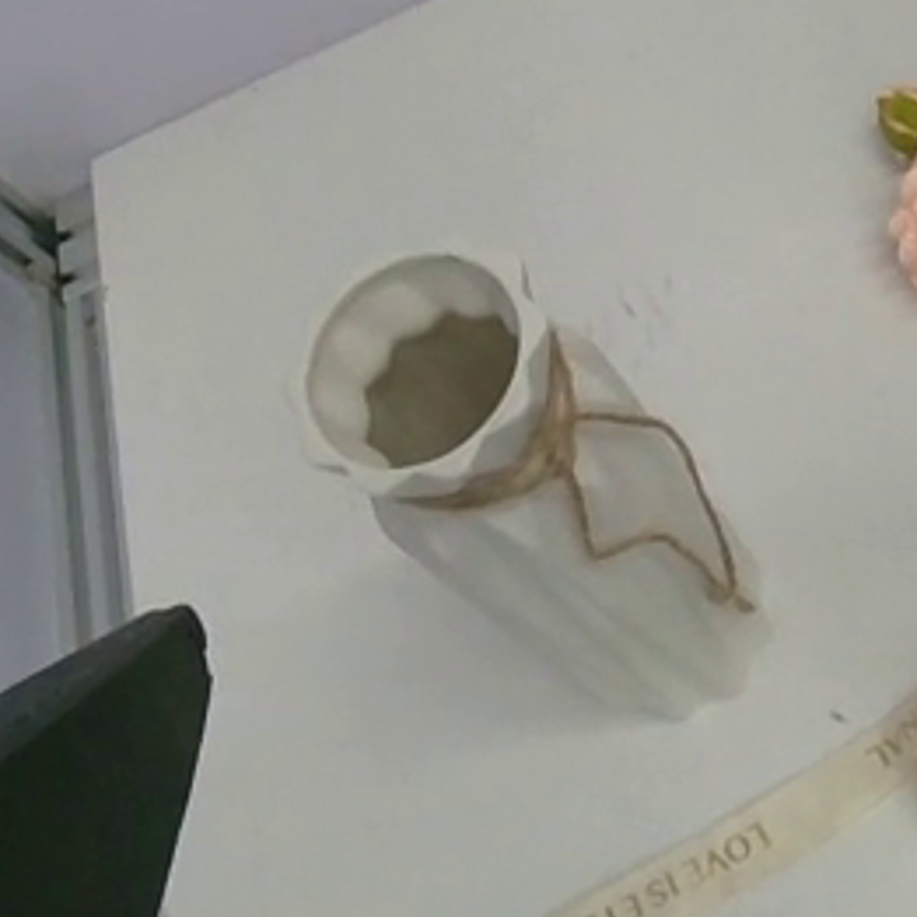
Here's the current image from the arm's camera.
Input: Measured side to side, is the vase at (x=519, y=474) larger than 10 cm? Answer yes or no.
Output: No
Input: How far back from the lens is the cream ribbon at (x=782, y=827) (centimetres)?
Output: 50.2 cm
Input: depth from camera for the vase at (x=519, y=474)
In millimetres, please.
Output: 342 mm
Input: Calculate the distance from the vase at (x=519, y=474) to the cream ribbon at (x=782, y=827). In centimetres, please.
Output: 22.3 cm
